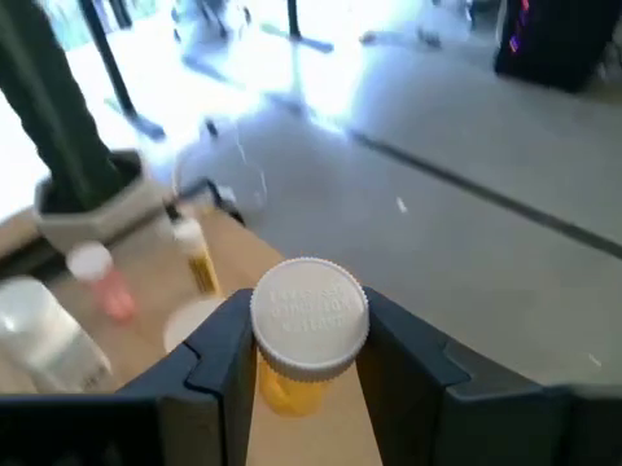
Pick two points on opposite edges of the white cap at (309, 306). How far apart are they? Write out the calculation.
Real span ≈ 2.6 cm
Edge pixels: (305, 258), (315, 380)
Span in pixels = √((315 - 305)² + (380 - 258)²) = 122 px
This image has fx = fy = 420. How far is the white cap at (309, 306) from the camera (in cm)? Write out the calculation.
Distance = focal length × real span / span in pixels = 420 × 2.6 / 122 = 9.0 cm
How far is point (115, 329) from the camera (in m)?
0.31
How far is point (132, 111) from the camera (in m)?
2.55
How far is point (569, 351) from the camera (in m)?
1.25
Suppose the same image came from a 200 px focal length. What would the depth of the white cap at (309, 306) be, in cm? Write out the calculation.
Distance = focal length × real span / span in pixels = 200 × 2.6 / 122 = 4.3 cm
